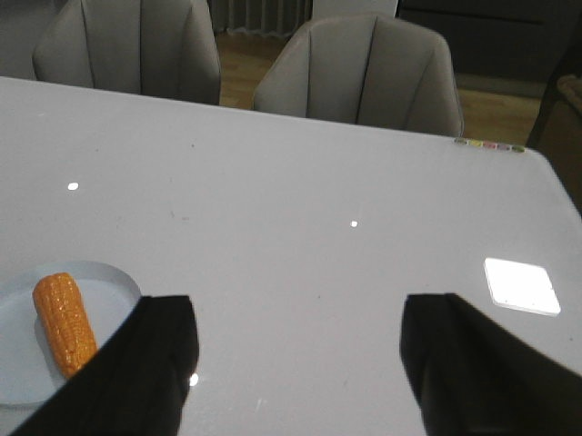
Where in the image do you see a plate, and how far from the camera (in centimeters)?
[113, 282], 54.4 centimeters
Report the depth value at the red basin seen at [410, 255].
Not found
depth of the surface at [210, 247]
Approx. 60.9 centimeters
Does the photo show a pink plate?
No
